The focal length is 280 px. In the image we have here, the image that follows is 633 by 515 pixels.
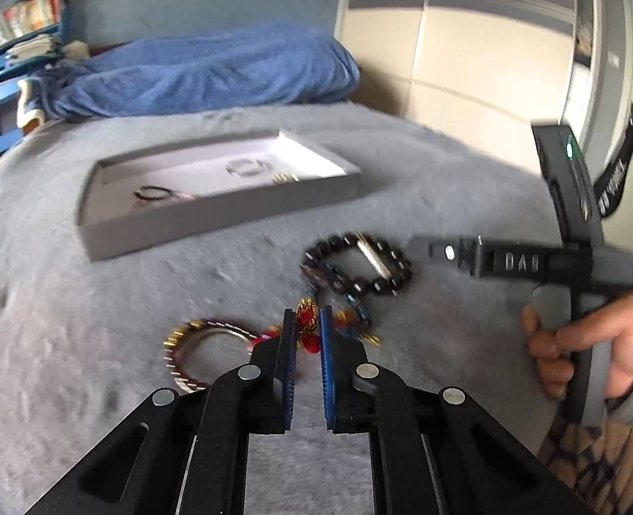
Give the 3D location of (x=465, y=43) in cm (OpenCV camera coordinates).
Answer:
(78.3, -109.2, 97.8)

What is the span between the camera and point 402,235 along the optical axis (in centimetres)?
27.5

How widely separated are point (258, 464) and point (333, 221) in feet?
0.742

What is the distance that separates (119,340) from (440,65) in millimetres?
1701

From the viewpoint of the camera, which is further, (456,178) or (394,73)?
(394,73)

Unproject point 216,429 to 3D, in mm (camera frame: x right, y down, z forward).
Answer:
(-23, 40, 53)

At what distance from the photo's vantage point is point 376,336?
0.171 m

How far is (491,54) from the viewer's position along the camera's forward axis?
89.6 cm

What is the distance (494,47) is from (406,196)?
1.298 metres

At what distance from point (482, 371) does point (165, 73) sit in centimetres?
114.5

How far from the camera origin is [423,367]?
0.152 metres

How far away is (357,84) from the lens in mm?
1026

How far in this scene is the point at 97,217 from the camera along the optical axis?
222 mm

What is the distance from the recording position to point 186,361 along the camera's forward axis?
0.455 feet

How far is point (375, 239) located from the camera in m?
0.263

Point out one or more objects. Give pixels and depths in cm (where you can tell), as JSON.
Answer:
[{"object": "black bead bracelet", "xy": [357, 264]}, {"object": "dark hair tie", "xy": [152, 193]}, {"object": "blue blanket", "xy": [200, 70], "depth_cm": 79.1}, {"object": "grey tray", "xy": [218, 216], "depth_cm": 23.4}, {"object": "cream wardrobe", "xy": [469, 38], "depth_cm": 94.6}, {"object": "dark-and-gold bangle", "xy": [200, 349]}]

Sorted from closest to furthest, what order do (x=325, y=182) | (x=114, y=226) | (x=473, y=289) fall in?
(x=114, y=226), (x=473, y=289), (x=325, y=182)

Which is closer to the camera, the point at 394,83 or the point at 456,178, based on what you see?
the point at 456,178
